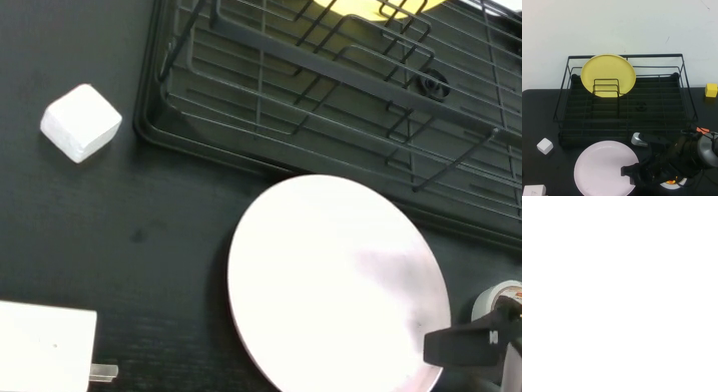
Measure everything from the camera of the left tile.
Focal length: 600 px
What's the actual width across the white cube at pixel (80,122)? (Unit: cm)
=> 4.7
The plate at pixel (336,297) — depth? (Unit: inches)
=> 18.6
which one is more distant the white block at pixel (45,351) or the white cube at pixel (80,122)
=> white cube
